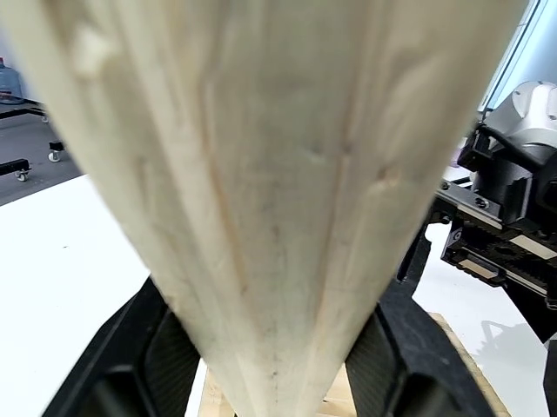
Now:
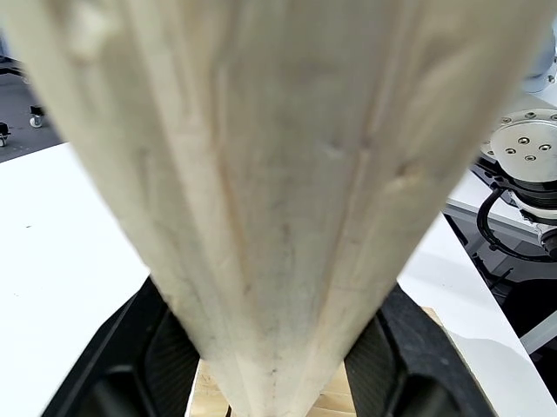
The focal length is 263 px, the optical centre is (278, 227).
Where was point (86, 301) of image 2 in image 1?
hidden
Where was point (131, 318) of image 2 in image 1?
on the gripper
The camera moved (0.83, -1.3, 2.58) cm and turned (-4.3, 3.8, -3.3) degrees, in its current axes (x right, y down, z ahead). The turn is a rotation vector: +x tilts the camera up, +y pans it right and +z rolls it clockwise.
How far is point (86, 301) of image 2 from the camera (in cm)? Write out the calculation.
Same point in image 1: hidden, so can't triangulate
Depth by eye ≈ 24.0 cm
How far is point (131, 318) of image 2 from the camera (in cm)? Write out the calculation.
Same point in image 1: it moves with the camera, so can't triangulate
Depth by eye ≈ 5.6 cm
